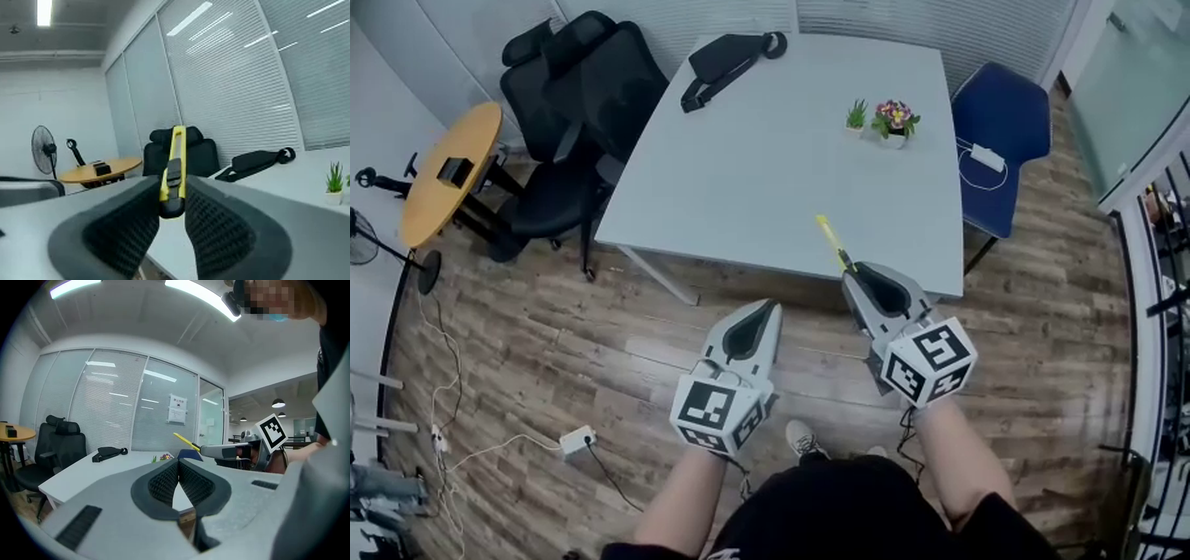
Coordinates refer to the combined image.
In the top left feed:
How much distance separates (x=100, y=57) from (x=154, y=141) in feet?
8.044

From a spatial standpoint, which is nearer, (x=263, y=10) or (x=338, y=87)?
(x=338, y=87)

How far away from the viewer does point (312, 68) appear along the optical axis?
32.25 inches

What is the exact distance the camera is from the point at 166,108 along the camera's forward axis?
198.3 cm

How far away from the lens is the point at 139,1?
1873mm

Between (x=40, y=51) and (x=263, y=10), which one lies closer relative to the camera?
(x=263, y=10)

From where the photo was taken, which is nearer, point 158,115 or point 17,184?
point 17,184

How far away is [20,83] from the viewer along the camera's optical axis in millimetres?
2664

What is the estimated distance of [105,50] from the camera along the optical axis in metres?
3.052

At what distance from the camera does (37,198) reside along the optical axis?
0.129 m

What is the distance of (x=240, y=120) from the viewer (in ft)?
4.261

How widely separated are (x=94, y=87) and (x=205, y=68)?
9.108 feet

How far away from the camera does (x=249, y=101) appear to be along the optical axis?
3.936ft

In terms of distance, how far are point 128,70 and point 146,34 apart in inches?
28.71

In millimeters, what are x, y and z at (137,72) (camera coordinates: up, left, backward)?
(898, 527, -2332)

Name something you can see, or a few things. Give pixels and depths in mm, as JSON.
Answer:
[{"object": "knife", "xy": [173, 167], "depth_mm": 134}]

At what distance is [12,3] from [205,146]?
377.0 cm

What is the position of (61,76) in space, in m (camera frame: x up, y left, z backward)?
(1.130, 2.248, -3.054)
